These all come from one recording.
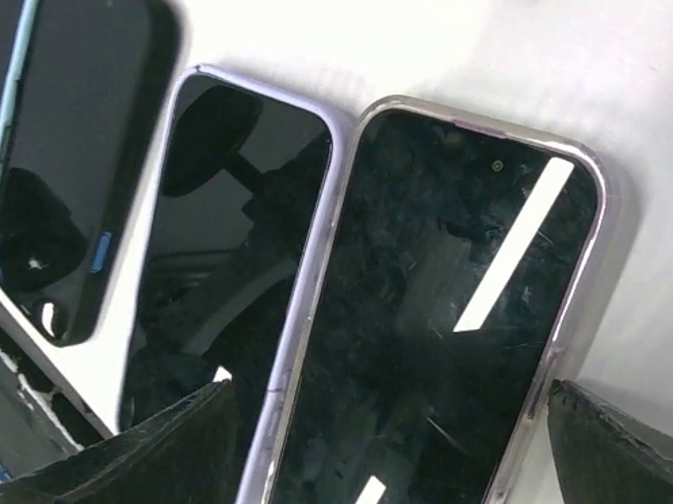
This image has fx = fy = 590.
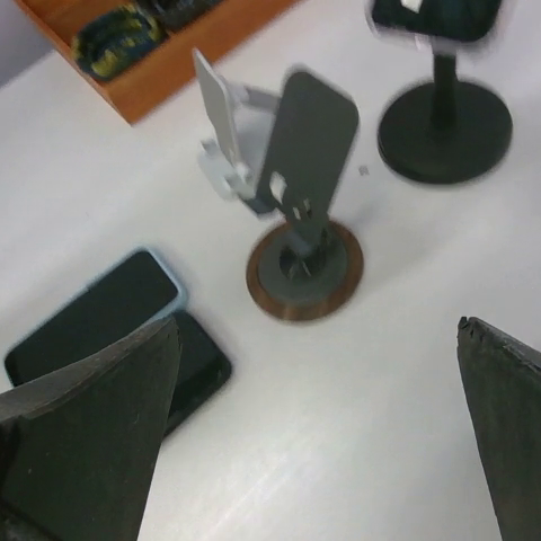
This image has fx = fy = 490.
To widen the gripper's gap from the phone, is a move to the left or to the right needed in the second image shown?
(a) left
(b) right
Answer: b
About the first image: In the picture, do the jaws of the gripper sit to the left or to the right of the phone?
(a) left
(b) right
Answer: a
